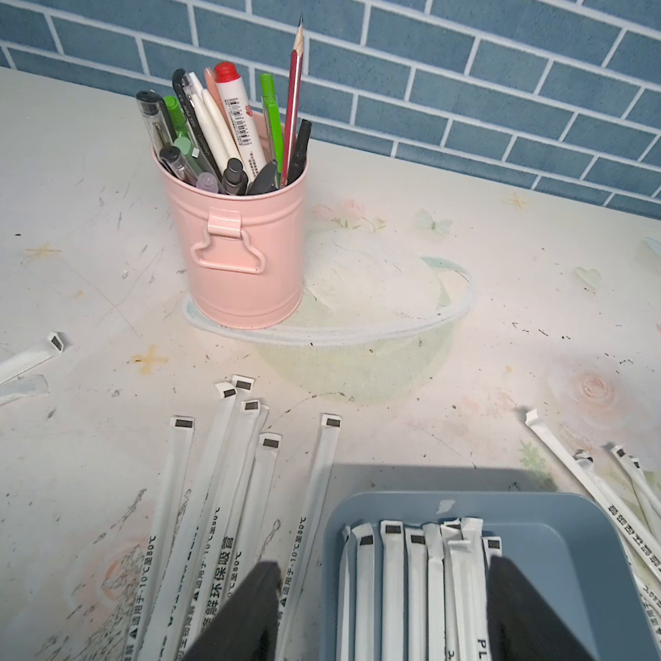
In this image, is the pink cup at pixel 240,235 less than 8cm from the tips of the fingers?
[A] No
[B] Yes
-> [A]
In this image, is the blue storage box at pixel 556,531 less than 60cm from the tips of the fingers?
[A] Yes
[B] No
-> [A]
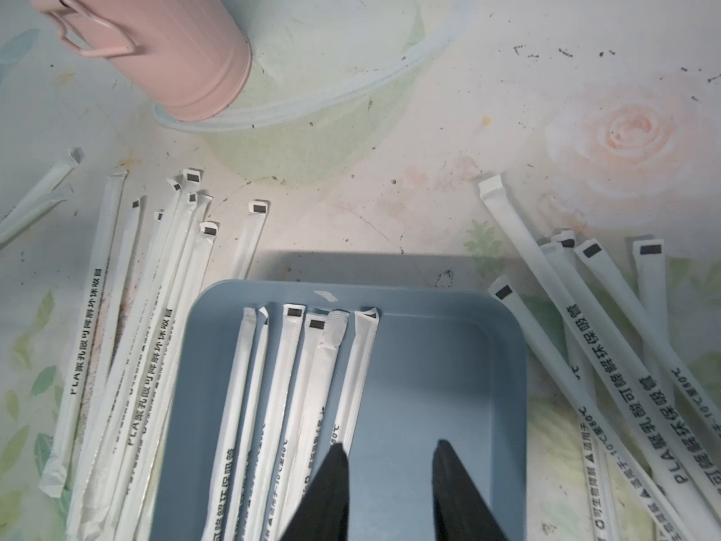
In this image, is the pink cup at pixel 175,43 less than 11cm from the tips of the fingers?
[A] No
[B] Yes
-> [A]
